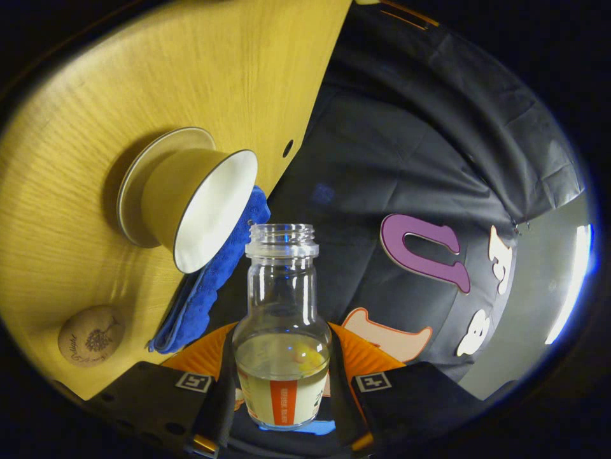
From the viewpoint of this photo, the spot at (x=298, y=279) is 10.3cm away.
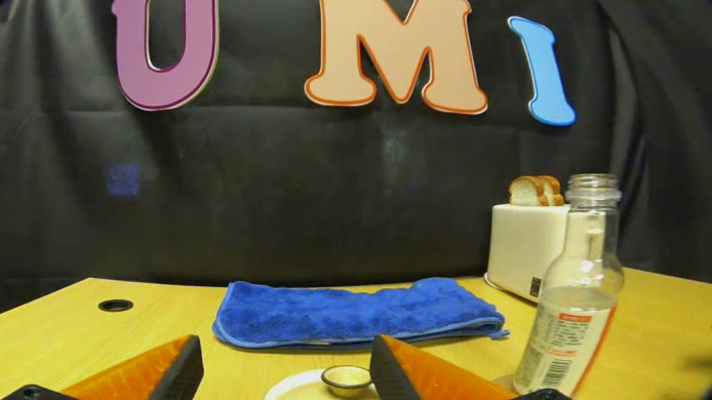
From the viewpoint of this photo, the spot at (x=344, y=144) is 50.5cm away.
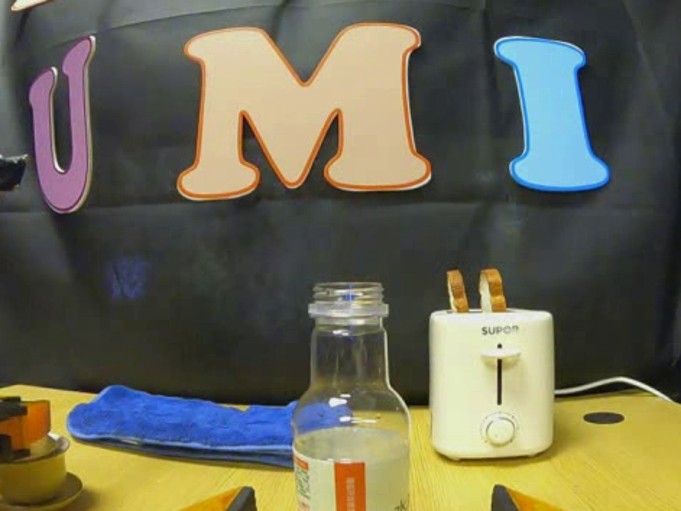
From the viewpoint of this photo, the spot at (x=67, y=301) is 71.7cm away.
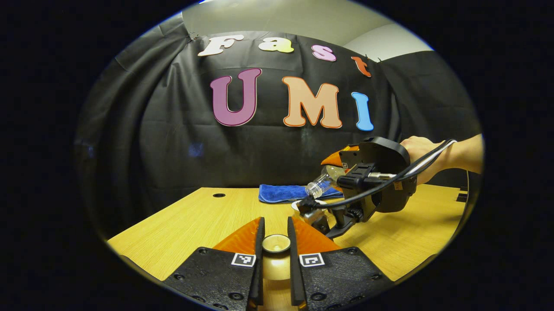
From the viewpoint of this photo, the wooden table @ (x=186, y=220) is 26.6cm away.
